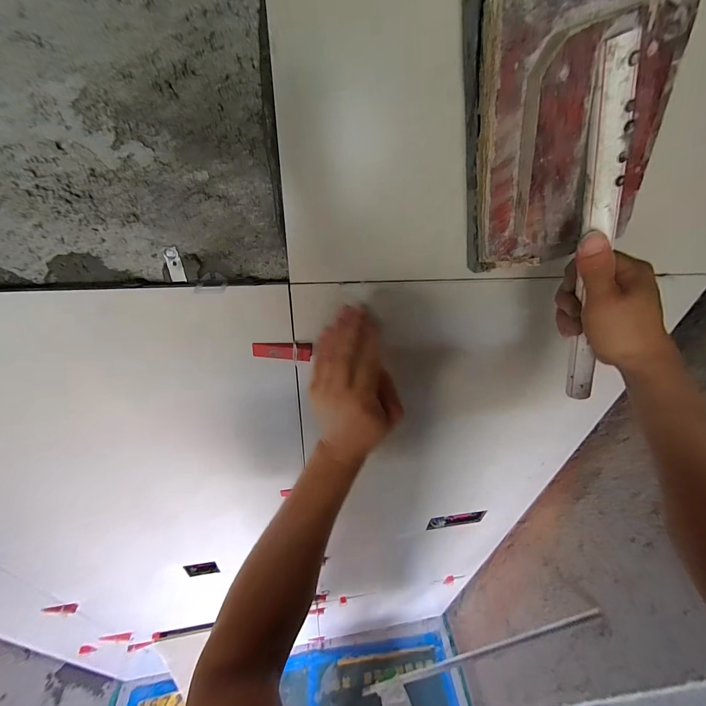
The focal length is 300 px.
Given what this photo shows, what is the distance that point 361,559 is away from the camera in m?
1.050

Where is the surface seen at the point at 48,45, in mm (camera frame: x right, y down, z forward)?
(-222, -224, 221)

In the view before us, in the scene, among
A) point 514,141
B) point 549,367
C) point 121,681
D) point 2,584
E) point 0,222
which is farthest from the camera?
point 121,681

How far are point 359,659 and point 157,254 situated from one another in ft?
5.915

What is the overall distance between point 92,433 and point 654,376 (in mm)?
1246

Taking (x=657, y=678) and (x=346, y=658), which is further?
(x=346, y=658)

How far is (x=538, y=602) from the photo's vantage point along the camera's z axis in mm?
863

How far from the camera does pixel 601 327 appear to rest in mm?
283

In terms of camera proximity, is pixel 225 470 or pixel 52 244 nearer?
pixel 52 244

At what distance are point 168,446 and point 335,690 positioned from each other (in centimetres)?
124.5

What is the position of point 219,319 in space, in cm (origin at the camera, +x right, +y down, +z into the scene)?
(-49.6, -12.6, 112.8)

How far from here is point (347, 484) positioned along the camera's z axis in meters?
0.338

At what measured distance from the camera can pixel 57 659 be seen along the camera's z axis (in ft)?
3.099

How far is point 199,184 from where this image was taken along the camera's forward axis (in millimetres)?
288

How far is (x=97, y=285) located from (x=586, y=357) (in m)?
0.543

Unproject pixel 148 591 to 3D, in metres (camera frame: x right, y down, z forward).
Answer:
(-0.703, 0.822, 1.044)

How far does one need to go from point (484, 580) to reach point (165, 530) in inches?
46.10

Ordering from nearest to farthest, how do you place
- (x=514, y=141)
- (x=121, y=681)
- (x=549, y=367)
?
(x=514, y=141)
(x=549, y=367)
(x=121, y=681)

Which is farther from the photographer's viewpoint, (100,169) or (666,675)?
(666,675)

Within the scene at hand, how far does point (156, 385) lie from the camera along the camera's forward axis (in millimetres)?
1046

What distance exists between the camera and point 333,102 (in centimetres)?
42.5

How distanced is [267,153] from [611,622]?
1.036m

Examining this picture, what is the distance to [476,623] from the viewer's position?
1.183m
